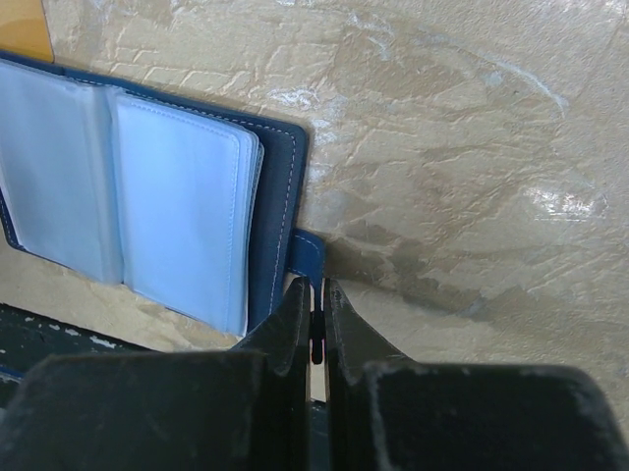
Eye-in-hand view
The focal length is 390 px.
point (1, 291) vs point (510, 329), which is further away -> The farther one is point (1, 291).
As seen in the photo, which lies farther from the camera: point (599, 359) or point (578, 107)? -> Probably point (599, 359).
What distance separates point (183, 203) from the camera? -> The depth is 15.2 cm.
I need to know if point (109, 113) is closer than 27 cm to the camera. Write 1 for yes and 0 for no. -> 1
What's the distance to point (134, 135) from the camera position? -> 14.6 cm from the camera.
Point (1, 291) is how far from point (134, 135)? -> Just about 17.9 cm.
